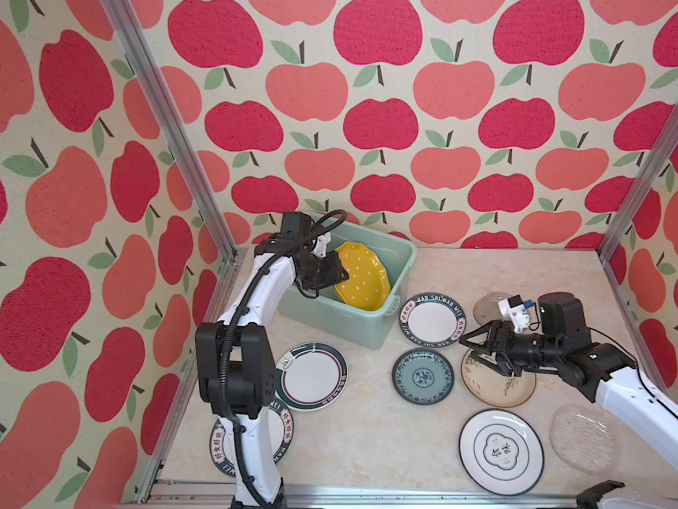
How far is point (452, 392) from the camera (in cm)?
93.0
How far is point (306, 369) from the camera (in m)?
0.969
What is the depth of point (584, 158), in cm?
103.6
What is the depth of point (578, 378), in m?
0.577
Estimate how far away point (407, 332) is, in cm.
103.4
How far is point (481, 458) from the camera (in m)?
0.836
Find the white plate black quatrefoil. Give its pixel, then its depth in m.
(501, 450), 0.846 m
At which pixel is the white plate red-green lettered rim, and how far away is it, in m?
(427, 320), 1.074 m
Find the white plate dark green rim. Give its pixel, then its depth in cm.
(317, 375), 95.4 cm
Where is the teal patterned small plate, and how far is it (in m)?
(423, 376), 0.960 m
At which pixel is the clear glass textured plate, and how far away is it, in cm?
(584, 439), 86.9 cm
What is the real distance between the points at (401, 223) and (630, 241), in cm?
67.5
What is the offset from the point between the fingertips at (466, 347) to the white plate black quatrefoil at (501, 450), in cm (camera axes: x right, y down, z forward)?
8.8, 23.2, 7.1
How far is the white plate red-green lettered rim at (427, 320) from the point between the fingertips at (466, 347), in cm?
30.5
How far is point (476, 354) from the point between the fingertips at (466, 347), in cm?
2.9
